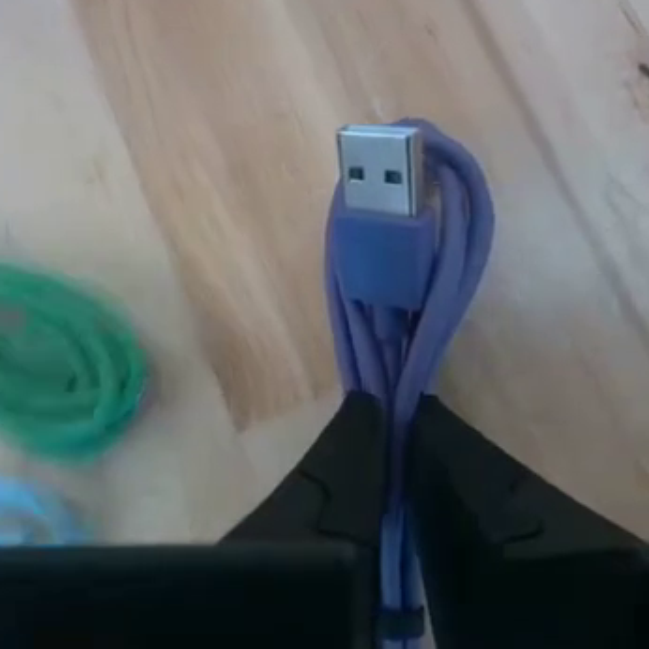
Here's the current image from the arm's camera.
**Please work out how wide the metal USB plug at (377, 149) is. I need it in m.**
0.013 m

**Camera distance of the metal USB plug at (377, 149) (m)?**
0.095 m

